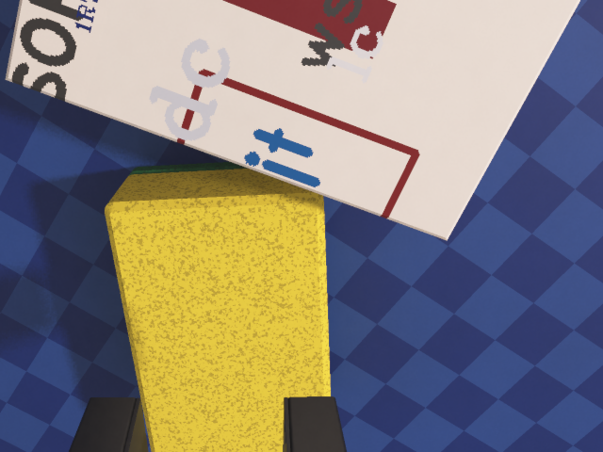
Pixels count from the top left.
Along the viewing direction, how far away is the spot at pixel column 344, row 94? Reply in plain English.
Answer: I'd say 124 millimetres.
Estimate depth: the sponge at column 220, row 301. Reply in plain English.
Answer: 168 millimetres from the camera.
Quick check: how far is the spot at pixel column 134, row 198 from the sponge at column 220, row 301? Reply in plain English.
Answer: 37 millimetres or so.
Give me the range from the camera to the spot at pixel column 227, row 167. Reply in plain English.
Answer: 179 millimetres, roughly.
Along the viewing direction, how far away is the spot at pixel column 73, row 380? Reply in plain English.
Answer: 218 millimetres.
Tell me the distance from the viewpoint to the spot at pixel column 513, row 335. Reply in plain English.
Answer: It's 210 millimetres away.
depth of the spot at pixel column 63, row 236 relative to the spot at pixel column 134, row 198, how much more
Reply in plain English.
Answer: The spot at pixel column 63, row 236 is farther by 35 millimetres.
